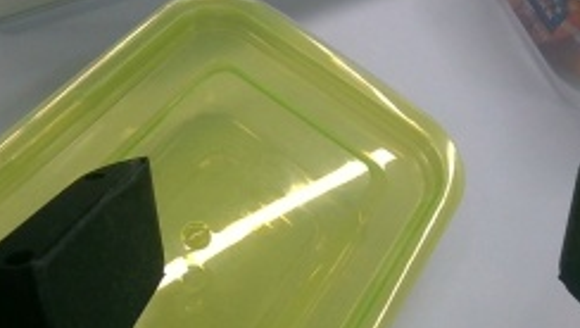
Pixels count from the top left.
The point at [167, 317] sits 0.170 m from the camera.
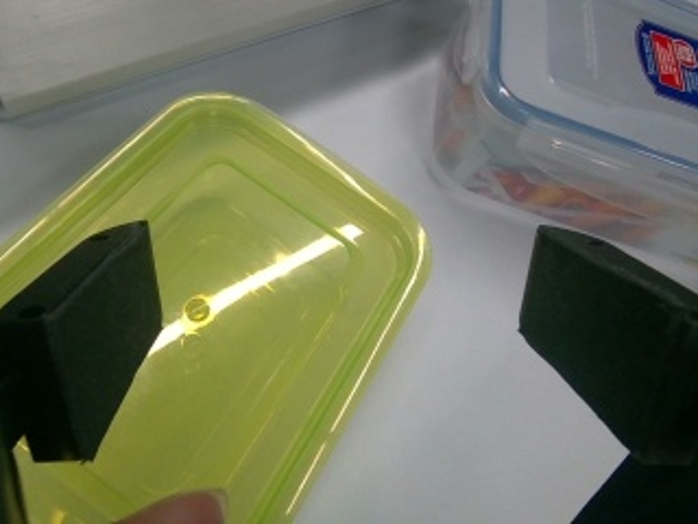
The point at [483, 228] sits 0.253 m from the camera.
